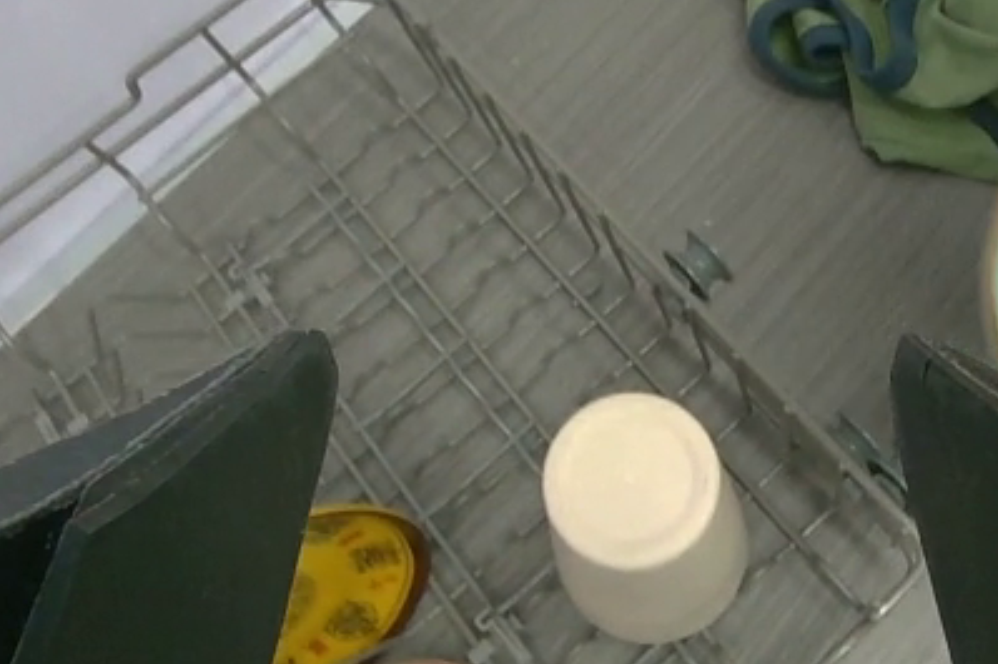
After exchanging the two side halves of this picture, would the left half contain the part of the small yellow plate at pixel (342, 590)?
No.
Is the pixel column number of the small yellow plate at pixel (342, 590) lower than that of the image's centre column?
Yes.
